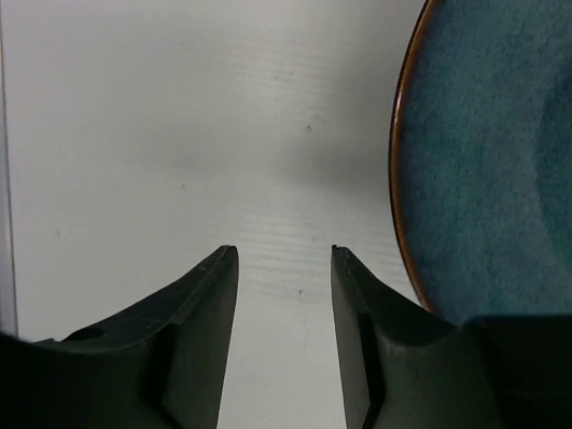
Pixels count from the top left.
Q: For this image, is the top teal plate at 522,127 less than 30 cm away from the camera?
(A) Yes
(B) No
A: A
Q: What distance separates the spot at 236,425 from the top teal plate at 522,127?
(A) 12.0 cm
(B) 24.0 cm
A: B
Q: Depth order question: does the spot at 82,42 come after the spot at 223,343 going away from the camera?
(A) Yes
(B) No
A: A
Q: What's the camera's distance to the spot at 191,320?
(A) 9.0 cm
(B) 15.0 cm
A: A
